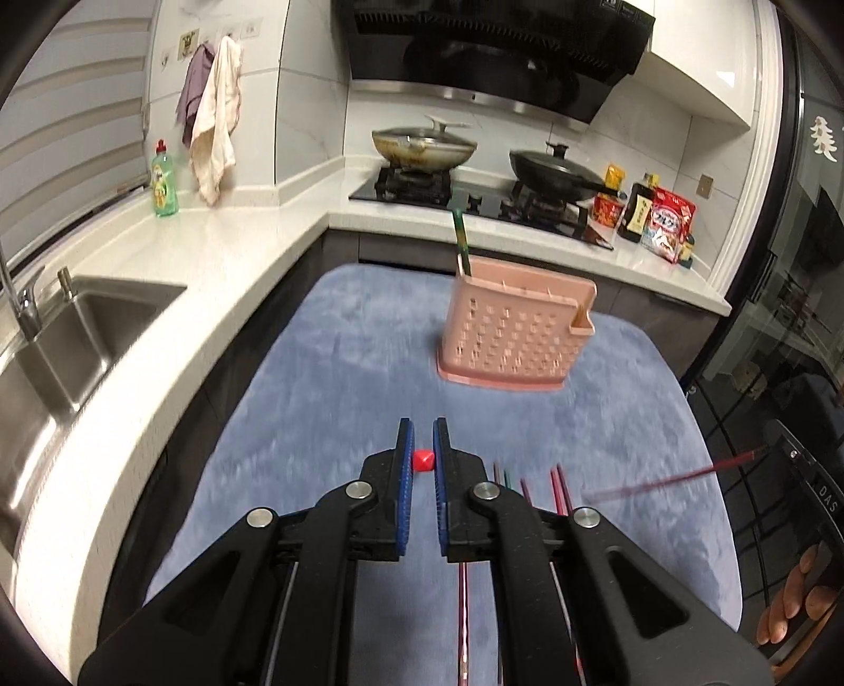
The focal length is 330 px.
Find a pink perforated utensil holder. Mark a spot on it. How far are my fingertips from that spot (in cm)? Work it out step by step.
Where the fingertips would meet: pixel (422, 427), depth ≈ 13.1 cm
Pink perforated utensil holder: pixel (514, 332), depth ≈ 36.9 cm
Forward = object depth - fingertip depth = 36.9 - 13.1 = 23.8 cm
Right of the fingertips ≈ 10.7 cm
Down from the fingertips ≈ -4.7 cm
Straight-line distance = √(forward² + right² + down²) = √(23.8² + 10.7² + (-4.7)²) = 26.5 cm
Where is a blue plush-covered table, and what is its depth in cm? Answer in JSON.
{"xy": [327, 369], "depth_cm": 39.8}
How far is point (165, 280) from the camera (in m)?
0.41
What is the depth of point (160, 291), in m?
0.38
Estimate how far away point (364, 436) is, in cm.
33.3
